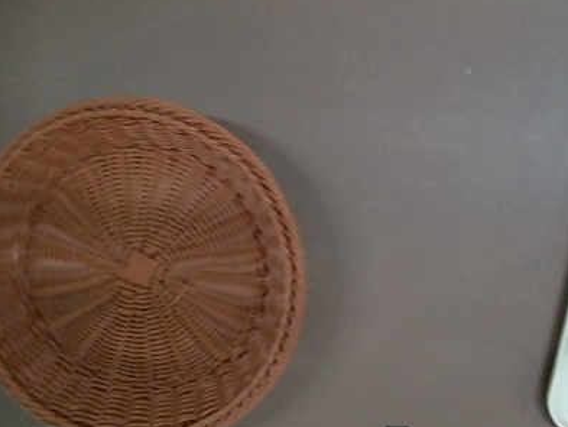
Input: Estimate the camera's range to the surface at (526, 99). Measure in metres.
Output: 0.467
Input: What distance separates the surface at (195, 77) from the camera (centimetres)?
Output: 49.4
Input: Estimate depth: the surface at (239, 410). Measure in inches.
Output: 18.0
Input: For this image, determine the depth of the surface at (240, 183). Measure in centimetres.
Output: 46.3
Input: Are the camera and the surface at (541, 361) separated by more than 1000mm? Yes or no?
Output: No
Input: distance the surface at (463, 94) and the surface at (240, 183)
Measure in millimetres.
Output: 204
